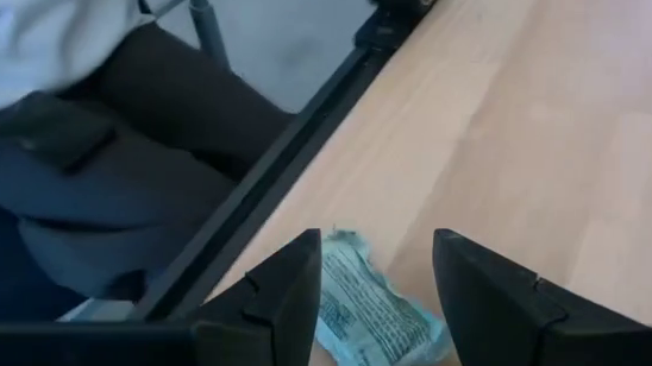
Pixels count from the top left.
Q: Work out how far the gripper fingertips are from the edge sachet located at (375, 314).
A: 2.0 cm
